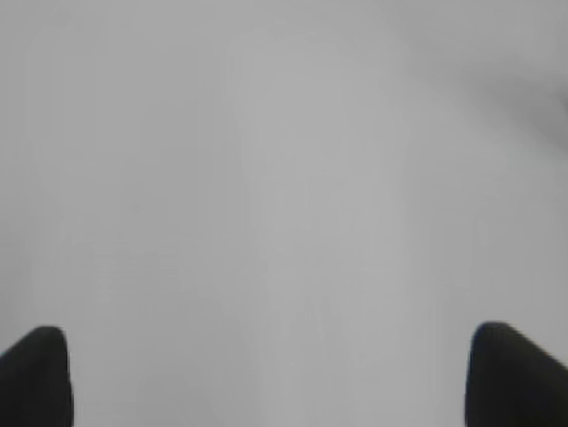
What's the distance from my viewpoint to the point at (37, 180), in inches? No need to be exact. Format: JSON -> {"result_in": 17}
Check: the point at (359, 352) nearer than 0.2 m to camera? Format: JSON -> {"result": false}
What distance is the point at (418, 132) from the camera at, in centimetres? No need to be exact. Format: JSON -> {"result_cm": 45}
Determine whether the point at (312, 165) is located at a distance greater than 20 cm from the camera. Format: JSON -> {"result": true}
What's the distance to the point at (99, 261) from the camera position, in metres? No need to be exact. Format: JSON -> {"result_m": 0.40}
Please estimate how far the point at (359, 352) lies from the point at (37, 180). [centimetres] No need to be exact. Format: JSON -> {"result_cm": 25}
